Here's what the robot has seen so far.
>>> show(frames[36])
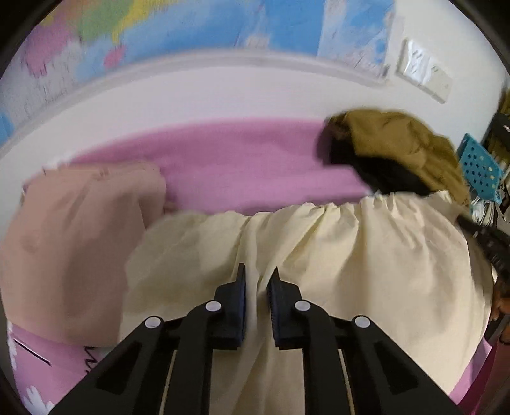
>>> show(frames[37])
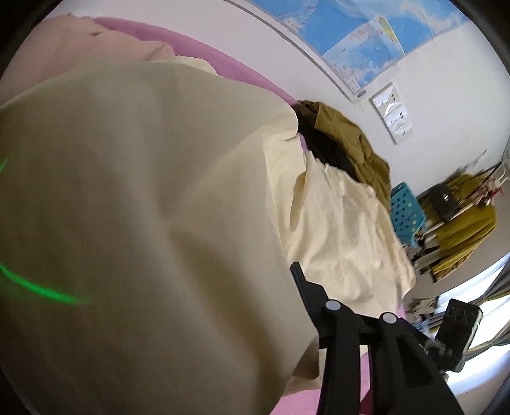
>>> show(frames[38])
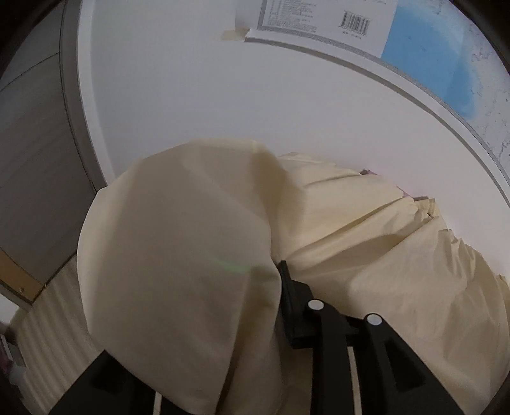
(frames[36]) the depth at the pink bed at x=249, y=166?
About 264 mm from the camera.
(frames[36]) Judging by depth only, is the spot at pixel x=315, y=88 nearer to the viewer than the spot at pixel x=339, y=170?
Yes.
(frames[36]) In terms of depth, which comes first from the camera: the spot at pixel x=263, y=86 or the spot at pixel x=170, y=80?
Closer: the spot at pixel x=170, y=80
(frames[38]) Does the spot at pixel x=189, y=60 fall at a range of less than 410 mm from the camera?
Yes.
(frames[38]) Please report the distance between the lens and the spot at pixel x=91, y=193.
About 544 mm from the camera.
